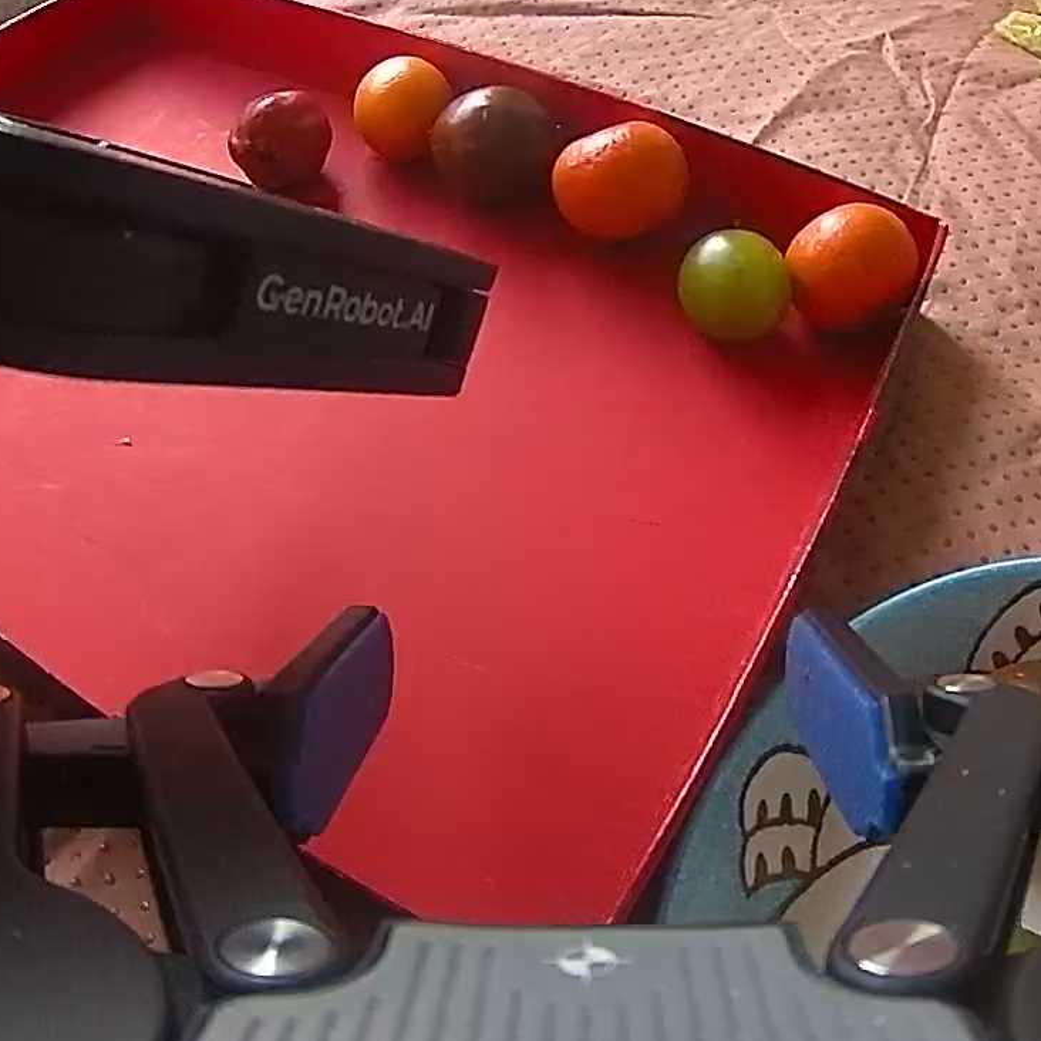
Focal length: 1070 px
Does the green tomato have a width larger than 1.8 cm? Return a boolean.
True
Does the red tray at (580, 541) or the dark red fruit at (280, 142) sit farther from the camera?
The dark red fruit.
How far from the camera would you say the green tomato is? Use cm.
28.2 cm.
